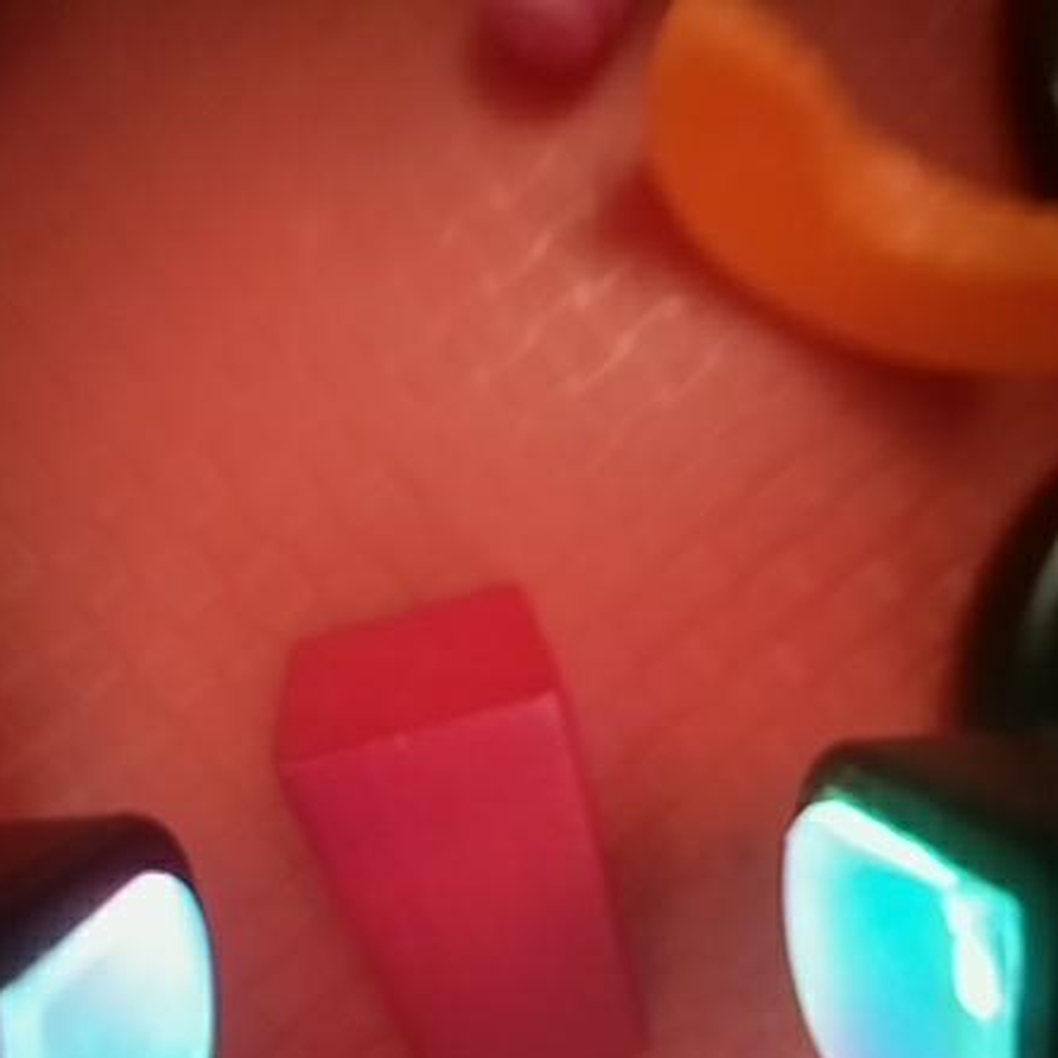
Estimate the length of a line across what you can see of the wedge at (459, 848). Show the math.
Actual span ≈ 2.8 cm
Edge pixels: (331, 885), (588, 813)
Apparent span = √((588 - 331)² + (885 - 813)²) = 267 px
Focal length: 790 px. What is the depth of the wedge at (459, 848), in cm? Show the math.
Distance from the camera = focal length · actual span / apparent span = 790 · 2.8 / 267 = 8.3 cm
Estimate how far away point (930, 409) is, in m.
0.104
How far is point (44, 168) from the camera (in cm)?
9.6
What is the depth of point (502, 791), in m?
0.079
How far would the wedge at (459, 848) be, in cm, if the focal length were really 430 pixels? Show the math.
Distance from the camera = focal length · actual span / apparent span = 430 · 2.8 / 267 = 4.5 cm
